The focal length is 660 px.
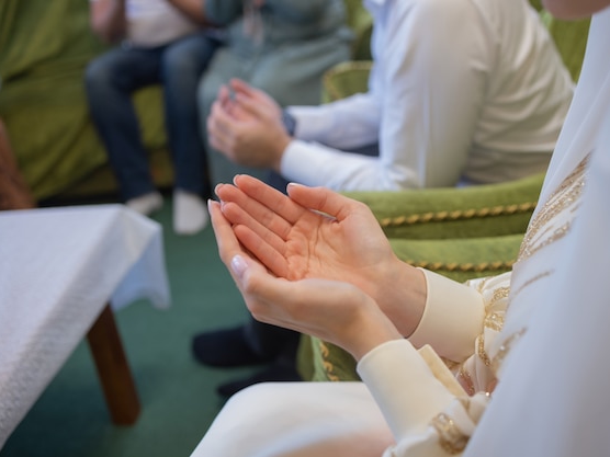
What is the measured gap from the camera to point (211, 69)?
234 centimetres

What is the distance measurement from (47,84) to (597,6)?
2303 millimetres

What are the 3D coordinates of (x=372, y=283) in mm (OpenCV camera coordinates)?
(77, 63, 749)

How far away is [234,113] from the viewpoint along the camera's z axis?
1.42 meters

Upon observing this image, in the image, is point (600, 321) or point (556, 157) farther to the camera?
point (556, 157)

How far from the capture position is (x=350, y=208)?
0.77 meters

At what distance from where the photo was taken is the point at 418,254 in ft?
3.06

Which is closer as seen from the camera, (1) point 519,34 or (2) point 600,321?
(2) point 600,321

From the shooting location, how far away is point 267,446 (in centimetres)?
68

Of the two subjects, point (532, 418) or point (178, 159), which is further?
point (178, 159)

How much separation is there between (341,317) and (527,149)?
0.73 meters

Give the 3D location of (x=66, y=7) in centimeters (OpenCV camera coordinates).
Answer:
(-92, -85, 256)

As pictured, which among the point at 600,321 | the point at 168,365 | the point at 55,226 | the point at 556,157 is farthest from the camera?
the point at 168,365

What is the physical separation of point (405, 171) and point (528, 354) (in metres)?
0.69

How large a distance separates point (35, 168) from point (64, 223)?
125 cm

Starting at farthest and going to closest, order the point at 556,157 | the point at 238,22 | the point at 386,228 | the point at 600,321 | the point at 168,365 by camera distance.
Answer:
the point at 238,22
the point at 168,365
the point at 386,228
the point at 556,157
the point at 600,321

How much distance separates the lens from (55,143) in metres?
2.37

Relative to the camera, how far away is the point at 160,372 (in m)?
1.62

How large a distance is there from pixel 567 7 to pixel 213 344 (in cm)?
132

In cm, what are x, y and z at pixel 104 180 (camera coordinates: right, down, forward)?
(-76, -18, 252)

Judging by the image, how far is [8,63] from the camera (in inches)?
97.8

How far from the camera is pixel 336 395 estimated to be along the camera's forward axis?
751 mm

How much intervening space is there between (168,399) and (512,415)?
1.17 metres
